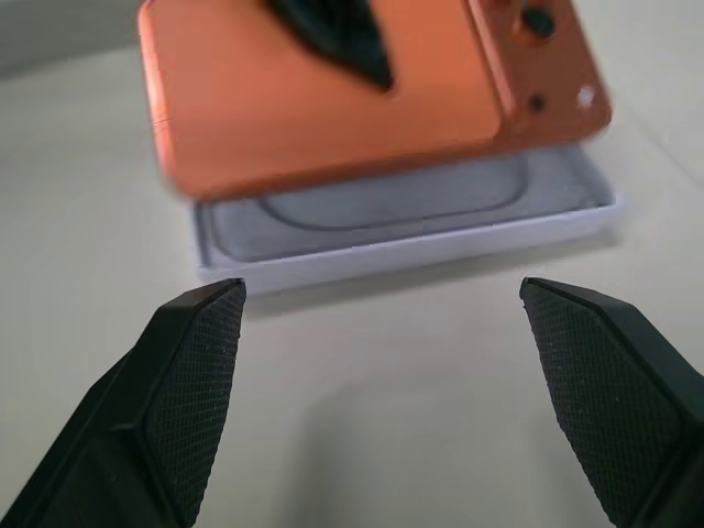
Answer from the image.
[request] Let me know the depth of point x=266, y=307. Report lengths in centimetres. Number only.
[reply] 15.3
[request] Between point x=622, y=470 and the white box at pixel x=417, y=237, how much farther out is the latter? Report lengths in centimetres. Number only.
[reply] 11.4
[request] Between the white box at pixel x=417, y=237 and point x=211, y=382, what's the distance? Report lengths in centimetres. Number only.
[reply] 12.1
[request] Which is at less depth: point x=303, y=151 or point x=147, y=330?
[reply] point x=147, y=330
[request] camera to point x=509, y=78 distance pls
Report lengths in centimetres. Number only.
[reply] 15.8
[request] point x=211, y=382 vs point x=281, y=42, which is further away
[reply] point x=281, y=42
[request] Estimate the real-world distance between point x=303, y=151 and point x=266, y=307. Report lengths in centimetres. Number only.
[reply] 5.5
